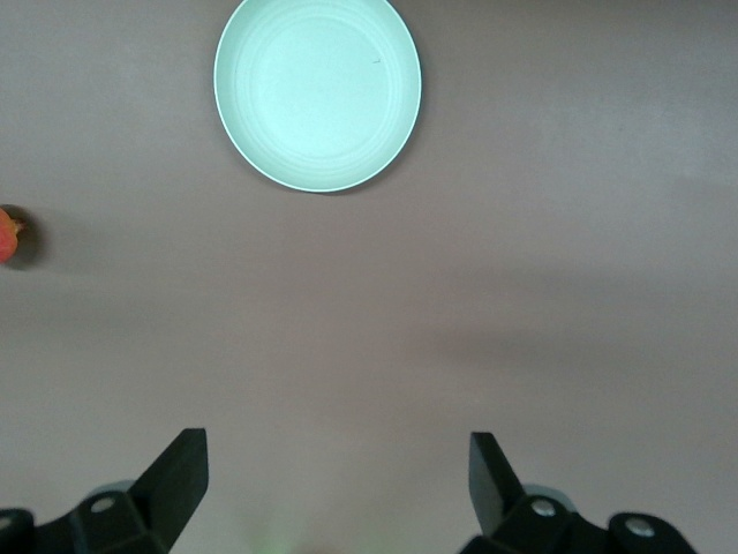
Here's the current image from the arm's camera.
Pixel [243, 283] sits 56.1 cm from the camera.
The z-distance from the camera to pixel [701, 316] is 56.5 cm.
In camera coordinates, pixel [657, 124] has a depth of 51.1 cm.
Seen from the camera, pixel [190, 314] lies at a depth of 57.2 cm.
The range from the camera to pixel [364, 21] is 49.0 cm.
The camera is separated from pixel [250, 136] by 50.9 cm.
The distance of pixel [364, 21] from pixel [657, 124] is about 35.5 cm.
The depth of pixel [53, 272] is 56.0 cm.
